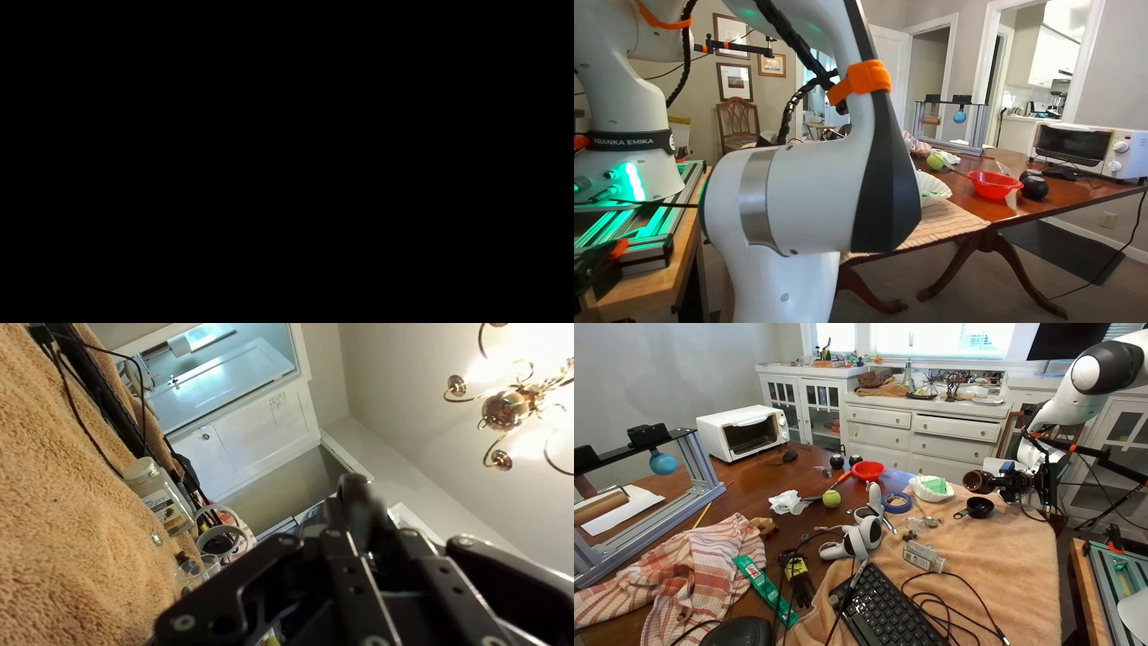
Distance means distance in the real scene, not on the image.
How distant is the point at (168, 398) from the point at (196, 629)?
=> around 4.22 meters
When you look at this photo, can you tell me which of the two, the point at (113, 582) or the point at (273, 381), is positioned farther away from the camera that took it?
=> the point at (273, 381)
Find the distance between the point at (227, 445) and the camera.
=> around 3.90 meters
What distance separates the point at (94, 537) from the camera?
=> around 0.24 meters
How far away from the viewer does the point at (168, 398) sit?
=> around 3.91 meters
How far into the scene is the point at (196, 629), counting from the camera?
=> around 0.08 meters
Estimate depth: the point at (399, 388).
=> around 3.31 meters
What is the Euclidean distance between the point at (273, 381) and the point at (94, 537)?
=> around 3.78 meters
